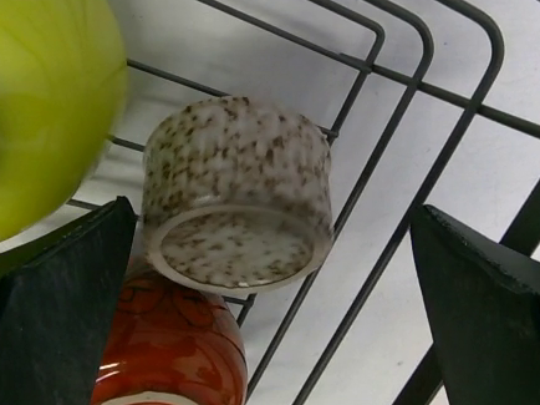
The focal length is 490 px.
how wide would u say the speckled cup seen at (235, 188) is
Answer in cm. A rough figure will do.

roughly 6 cm

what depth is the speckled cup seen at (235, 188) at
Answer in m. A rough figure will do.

Approximately 0.14 m.

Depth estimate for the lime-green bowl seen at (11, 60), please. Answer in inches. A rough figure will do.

It's about 5 in away.

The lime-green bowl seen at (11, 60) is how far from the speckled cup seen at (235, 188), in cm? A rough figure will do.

Around 6 cm.

